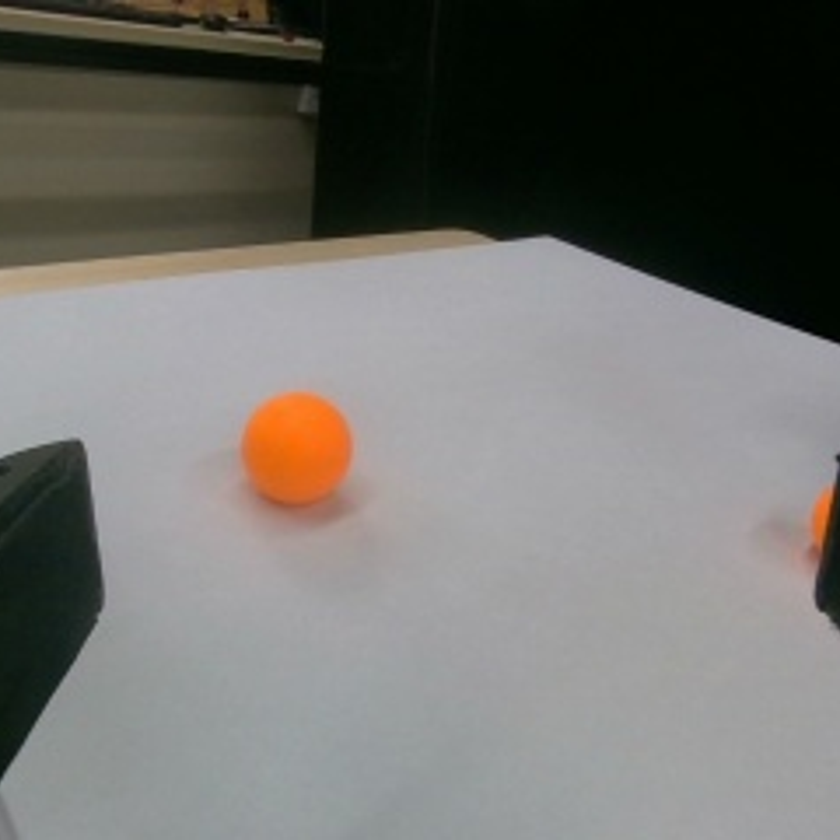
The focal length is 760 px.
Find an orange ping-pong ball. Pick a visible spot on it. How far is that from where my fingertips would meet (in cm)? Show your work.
Where the fingertips would meet: at (446, 470), depth ≈ 11.4 cm
Orange ping-pong ball: at (295, 439), depth ≈ 26.0 cm
Ahead = object depth - fingertip depth = 26.0 - 11.4 = 14.6 cm
Right of the fingertips ≈ -3.9 cm
Down from the fingertips ≈ -0.1 cm
Straight-line distance = √(ahead² + right² + down²) = √(14.6² + (-3.9)² + (-0.1)²) = 15.1 cm
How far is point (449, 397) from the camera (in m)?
0.376
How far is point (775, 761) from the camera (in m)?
0.208
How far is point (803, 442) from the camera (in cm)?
39.4
